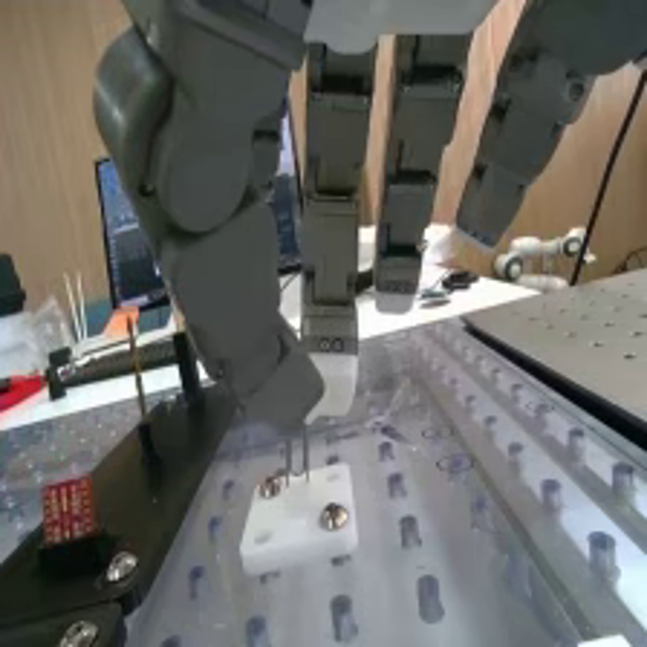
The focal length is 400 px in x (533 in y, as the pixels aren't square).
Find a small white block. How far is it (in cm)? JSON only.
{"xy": [284, 530], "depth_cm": 13.4}
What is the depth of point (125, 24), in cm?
251.8
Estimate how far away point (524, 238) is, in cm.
237.3
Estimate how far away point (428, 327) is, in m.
0.346
